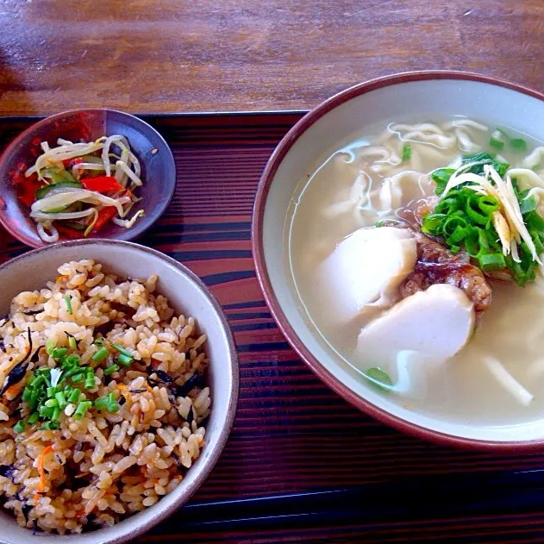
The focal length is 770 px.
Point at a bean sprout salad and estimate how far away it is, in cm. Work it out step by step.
Pixel: (84, 187)
Endpoints: (30, 213), (139, 161)
Apparent span = sqrt((139 - 30)**2 + (213 - 161)**2) = 121 px
Real span ~ 6.0 cm
Depth = focal length * real span / apparent span = 770 * 6.0 / 121 = 38.2 cm
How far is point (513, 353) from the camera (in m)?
0.347
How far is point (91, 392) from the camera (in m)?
0.286
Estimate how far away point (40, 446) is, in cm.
27.8
